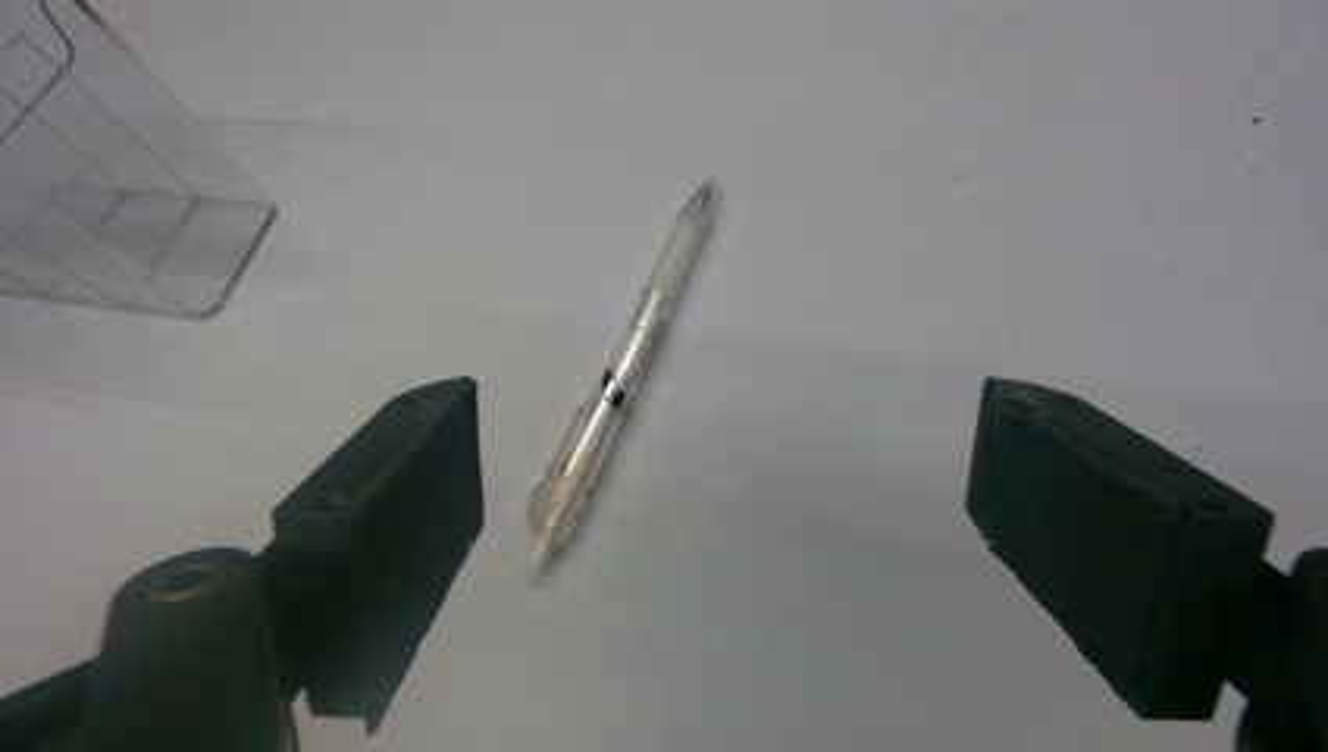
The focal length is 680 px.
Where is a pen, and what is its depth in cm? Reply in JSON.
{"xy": [555, 509], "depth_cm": 19.7}
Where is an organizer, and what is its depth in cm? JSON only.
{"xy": [136, 211], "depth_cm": 25.4}
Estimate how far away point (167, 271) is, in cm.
27.7
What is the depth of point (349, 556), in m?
0.064
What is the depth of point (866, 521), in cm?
19.0
